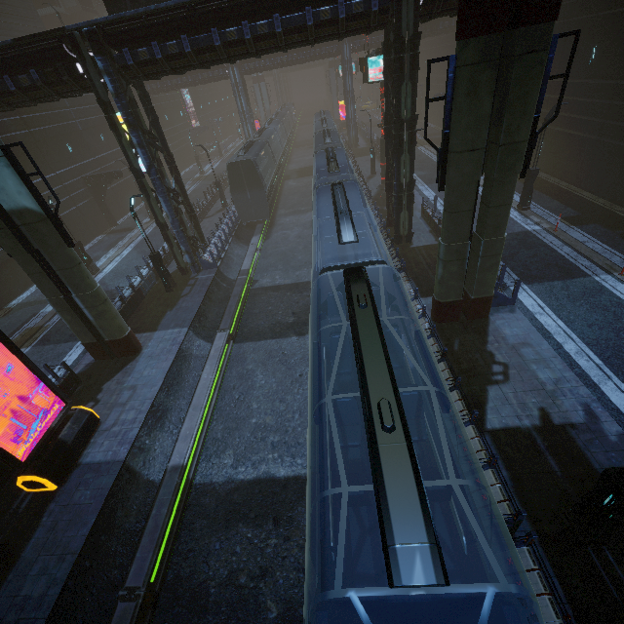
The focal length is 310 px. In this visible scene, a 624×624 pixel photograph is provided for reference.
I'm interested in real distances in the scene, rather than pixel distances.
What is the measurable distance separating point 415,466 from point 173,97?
62238 millimetres

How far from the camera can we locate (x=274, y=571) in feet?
27.1

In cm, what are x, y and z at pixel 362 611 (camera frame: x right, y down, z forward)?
(51, 304, 316)

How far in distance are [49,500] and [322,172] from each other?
19.7m

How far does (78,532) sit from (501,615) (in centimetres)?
1045

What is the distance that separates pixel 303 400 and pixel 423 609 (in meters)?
7.54

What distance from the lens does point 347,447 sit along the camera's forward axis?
229 inches

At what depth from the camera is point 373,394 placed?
185 inches

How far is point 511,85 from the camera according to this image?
808cm

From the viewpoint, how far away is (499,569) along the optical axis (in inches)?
125

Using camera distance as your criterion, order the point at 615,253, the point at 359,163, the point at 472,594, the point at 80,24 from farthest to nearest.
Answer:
the point at 359,163 → the point at 615,253 → the point at 80,24 → the point at 472,594

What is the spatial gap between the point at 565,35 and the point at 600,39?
17.9 meters

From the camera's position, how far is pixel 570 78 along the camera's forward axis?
835 inches

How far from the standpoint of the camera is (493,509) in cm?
717

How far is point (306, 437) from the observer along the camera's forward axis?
36.6ft

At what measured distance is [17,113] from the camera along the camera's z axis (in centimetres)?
2350

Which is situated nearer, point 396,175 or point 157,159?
point 396,175

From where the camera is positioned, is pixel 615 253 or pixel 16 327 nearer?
pixel 615 253

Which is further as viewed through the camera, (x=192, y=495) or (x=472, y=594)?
(x=192, y=495)

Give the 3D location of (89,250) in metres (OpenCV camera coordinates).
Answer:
(-19.57, -5.44, 27.41)

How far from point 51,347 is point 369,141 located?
4175cm

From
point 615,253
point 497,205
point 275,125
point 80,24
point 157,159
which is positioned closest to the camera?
point 497,205

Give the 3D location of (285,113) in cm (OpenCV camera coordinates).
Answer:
(-461, -3410, 5362)
